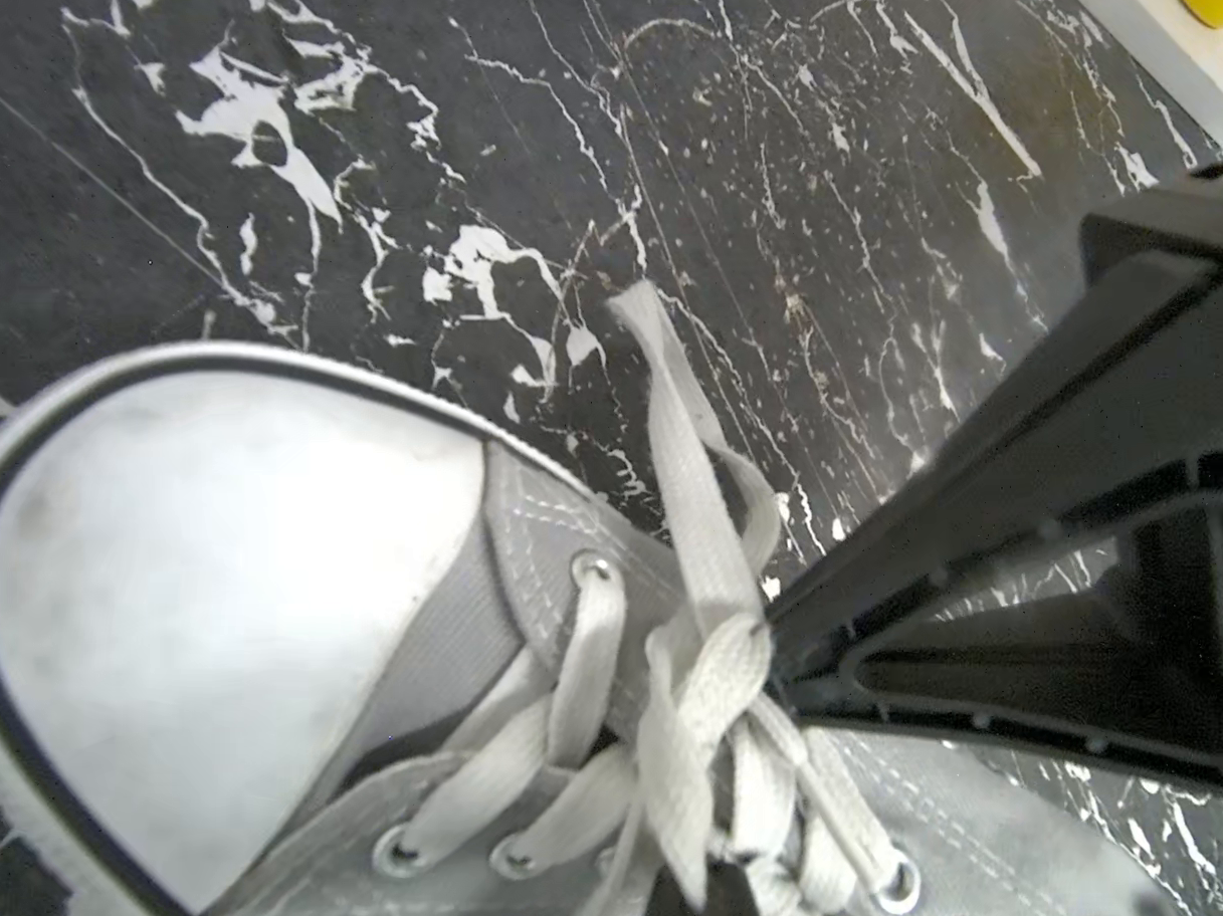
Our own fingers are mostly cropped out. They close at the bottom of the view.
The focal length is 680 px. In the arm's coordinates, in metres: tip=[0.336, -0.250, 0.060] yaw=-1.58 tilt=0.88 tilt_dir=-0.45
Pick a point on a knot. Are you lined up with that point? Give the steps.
Knot: pixel (724, 699)
Spot straight below the gripper: (596, 849)
Offset right in the picture ≈ 0.003 m
Offset up in the picture ≈ 0.025 m
Picture right, in the arm's axes = (cos(yaw), sin(yaw)) = (cos(-1.58), sin(-1.58)) = (-0.009, -1.000)
Picture up, in the arm's axes = (-sin(yaw), cos(yaw)) = (1.000, -0.009)
Move = offset right · picture right + offset up · picture up = 0.003 · (-0.009, -1.000) + 0.025 · (1.000, -0.009) = (0.025, -0.003) m
Goal = tip + move = (0.336, -0.250) + (0.025, -0.003) = (0.361, -0.253) m
Length of the move = √(0.025² + (-0.003)²) = 0.025 m
Lined up (within 0.02 m)? 0.025 ≥ 0.02, so no
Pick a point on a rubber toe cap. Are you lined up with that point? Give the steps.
Rubber toe cap: pixel (209, 599)
Spot straight below the gripper: (596, 849)
Offset right in the picture ≈ -0.069 m
Offset up in the picture ≈ 0.039 m
Picture right, in the arm's axes = (cos(yaw), sin(yaw)) = (cos(-1.58), sin(-1.58)) = (-0.009, -1.000)
Picture up, in the arm's axes = (-sin(yaw), cos(yaw)) = (1.000, -0.009)
Move = offset right · picture right + offset up · picture up = -0.069 · (-0.009, -1.000) + 0.039 · (1.000, -0.009) = (0.040, 0.069) m
Goal = tip + move = (0.336, -0.250) + (0.040, 0.069) = (0.376, -0.181) m
Length of the move = √(0.040² + 0.069²) = 0.080 m
Lined up (within 0.02 m)? 0.080 ≥ 0.02, so no
